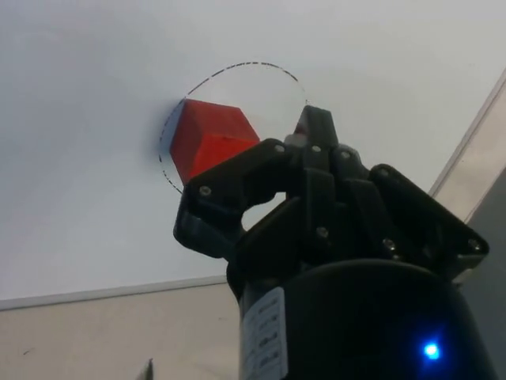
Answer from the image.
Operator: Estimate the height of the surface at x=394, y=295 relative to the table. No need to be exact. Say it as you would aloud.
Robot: two hundred eighty-one millimetres
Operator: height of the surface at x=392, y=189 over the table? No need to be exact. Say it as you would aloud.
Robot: two hundred twenty-eight millimetres
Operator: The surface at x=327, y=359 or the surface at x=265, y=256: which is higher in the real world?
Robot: the surface at x=327, y=359
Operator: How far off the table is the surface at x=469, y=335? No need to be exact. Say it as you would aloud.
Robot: two hundred ninety-four millimetres
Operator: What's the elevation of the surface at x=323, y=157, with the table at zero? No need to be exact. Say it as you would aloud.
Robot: two hundred nine millimetres
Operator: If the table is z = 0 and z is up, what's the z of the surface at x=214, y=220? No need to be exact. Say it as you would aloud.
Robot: two hundred twenty-seven millimetres
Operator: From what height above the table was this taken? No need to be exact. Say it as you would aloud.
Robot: three hundred twenty-nine millimetres
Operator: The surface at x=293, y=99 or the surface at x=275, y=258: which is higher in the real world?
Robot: the surface at x=275, y=258
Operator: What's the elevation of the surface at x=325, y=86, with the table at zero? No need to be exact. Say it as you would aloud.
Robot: zero millimetres
